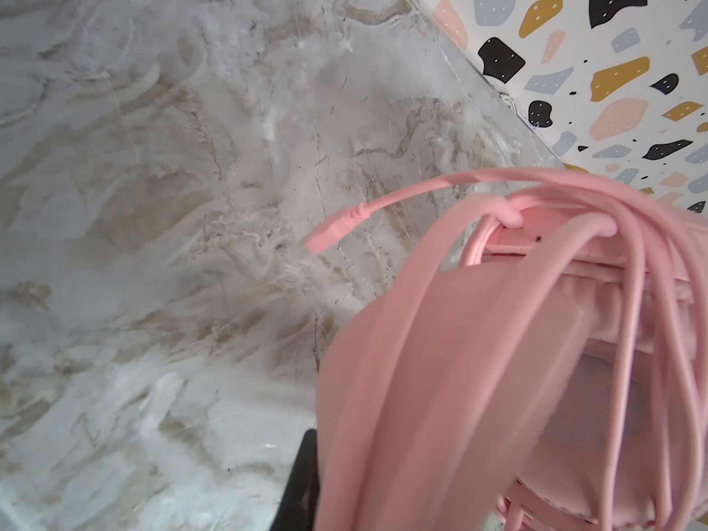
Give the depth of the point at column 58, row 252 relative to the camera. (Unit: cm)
12.9
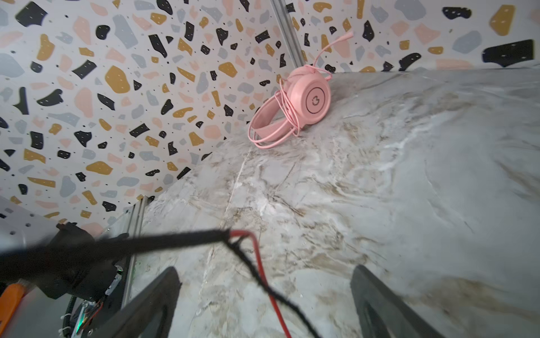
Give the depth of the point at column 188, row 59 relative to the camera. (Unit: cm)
59.4
